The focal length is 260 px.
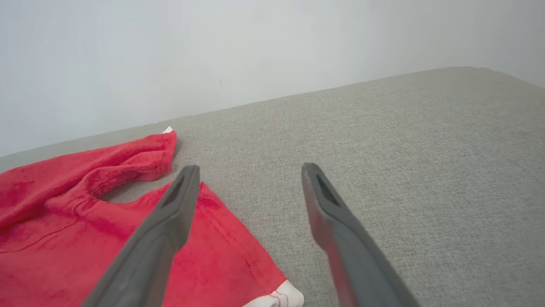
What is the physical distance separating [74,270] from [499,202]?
1.067ft

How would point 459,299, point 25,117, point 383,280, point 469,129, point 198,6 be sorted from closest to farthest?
point 383,280 < point 459,299 < point 469,129 < point 198,6 < point 25,117

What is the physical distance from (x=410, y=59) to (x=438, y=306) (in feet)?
1.847

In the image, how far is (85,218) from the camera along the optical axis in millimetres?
223

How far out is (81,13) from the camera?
20.69 inches

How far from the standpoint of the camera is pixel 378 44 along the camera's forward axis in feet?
1.846

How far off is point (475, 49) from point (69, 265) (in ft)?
2.538

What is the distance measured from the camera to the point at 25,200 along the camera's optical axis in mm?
250

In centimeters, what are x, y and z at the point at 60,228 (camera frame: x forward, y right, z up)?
(23.2, -20.4, -7.2)

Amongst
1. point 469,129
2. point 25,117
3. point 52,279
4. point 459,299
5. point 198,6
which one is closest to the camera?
point 459,299

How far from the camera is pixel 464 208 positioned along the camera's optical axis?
190 mm

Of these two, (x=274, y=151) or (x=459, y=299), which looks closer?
(x=459, y=299)

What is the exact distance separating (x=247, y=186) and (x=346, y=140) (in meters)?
0.120

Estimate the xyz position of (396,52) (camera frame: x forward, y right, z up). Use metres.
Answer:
(0.570, 0.268, 0.218)

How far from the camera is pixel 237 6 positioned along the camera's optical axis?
0.527 metres

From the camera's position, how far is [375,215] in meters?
0.197

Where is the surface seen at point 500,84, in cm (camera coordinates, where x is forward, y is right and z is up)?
(34.9, 30.5, 9.2)

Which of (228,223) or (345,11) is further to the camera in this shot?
(345,11)

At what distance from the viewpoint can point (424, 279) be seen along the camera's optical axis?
0.155 m

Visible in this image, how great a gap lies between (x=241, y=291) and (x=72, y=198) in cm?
19.1

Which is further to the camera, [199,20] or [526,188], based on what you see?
[199,20]

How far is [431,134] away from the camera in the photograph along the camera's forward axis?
0.268 metres
